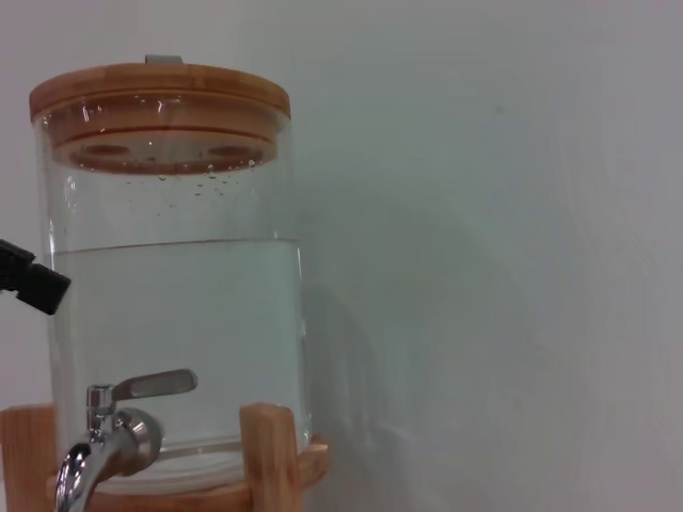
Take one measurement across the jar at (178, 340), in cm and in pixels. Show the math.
Physical span: about 22.0 cm
Edges: (156, 63), (190, 490)
Apparent span = sqrt((190 - 156)^2 + (490 - 63)^2) = 428 px
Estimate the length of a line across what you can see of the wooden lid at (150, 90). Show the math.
Physical span: about 13.7 cm
Edges: (31, 92), (282, 89)
Apparent span = sqrt((282 - 31)^2 + (92 - 89)^2) = 251 px
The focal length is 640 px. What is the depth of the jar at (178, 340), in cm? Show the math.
Distance = focal length * physical span / apparent span = 640 * 22.0 / 428 = 32.9 cm
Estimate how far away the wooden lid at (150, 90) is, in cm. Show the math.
Distance = focal length * physical span / apparent span = 640 * 13.7 / 251 = 34.9 cm
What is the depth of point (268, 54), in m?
0.522
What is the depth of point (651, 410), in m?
0.384
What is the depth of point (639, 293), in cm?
38.4
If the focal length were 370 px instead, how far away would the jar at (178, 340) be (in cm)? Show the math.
Distance = focal length * physical span / apparent span = 370 * 22.0 / 428 = 19.0 cm
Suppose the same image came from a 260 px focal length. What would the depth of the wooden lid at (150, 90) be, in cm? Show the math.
Distance = focal length * physical span / apparent span = 260 * 13.7 / 251 = 14.2 cm
